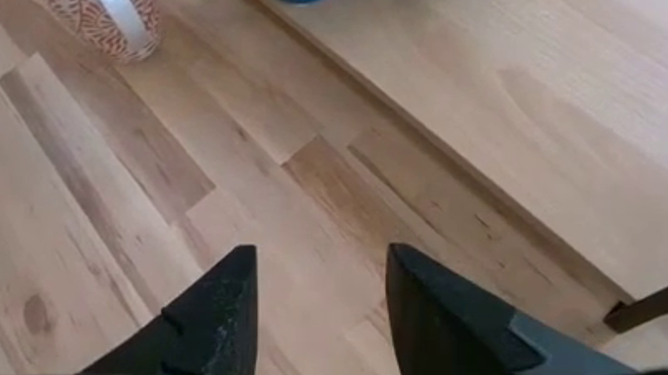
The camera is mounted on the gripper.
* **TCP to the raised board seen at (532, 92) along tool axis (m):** 0.232
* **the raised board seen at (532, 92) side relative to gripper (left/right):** right
